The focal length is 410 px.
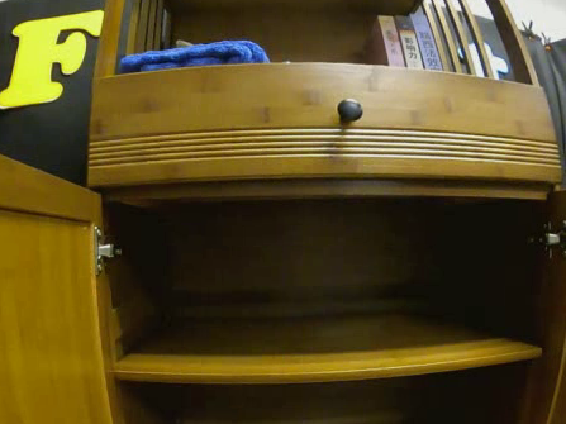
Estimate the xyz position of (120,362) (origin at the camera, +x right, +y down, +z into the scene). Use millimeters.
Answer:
(-193, 203, 426)

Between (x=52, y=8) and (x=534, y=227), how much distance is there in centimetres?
121.8

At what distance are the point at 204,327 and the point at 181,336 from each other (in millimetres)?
67

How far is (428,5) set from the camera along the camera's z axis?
74.3cm

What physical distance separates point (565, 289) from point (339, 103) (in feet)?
1.165

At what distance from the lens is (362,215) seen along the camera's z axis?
818 millimetres

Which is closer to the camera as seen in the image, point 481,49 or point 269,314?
point 481,49

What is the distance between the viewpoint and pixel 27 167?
0.234m

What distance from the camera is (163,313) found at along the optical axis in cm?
70.2

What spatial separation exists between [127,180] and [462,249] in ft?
1.877

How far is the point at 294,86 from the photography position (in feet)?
1.408

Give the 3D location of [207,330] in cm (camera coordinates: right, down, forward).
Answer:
(-12.2, 21.8, 62.0)

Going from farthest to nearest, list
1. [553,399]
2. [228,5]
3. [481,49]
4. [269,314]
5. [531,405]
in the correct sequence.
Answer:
[228,5], [269,314], [481,49], [531,405], [553,399]

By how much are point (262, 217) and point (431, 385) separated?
0.554 meters

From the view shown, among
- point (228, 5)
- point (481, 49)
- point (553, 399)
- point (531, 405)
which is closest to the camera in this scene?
point (553, 399)

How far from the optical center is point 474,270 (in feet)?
2.087

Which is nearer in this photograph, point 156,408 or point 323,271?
point 156,408

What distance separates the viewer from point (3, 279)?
0.198 metres

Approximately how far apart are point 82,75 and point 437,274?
3.114 ft

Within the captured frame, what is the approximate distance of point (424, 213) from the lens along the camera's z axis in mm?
825

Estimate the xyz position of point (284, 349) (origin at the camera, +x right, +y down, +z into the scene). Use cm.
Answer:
(0.4, 20.5, 50.4)

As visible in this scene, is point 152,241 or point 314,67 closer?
point 314,67

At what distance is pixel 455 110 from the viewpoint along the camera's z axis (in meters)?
0.428
